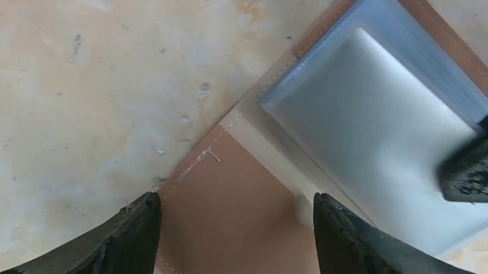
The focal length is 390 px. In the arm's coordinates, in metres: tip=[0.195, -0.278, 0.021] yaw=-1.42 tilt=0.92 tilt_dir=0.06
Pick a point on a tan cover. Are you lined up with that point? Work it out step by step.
Tan cover: pixel (236, 244)
Where the gripper would land if lowered vertically: (233, 201)
Gap right in the picture ≈ 0.001 m
Gap up in the picture ≈ -0.017 m
Picture right, in the arm's axes = (cos(yaw), sin(yaw)) = (cos(-1.42), sin(-1.42)) = (0.150, -0.989)
Picture up, in the arm's axes = (-sin(yaw), cos(yaw)) = (0.989, 0.150)
Move = gap right × picture right + gap up × picture up = 0.001 × (0.150, -0.989) + (-0.017) × (0.989, 0.150) = (-0.017, -0.004) m
New position = tip + move = (0.195, -0.278) + (-0.017, -0.004) = (0.178, -0.282) m
Length of the move = √((-0.017)² + (-0.004)²) = 0.017 m
Lined up (within 0.02 m)? 0.017 < 0.02, so yes
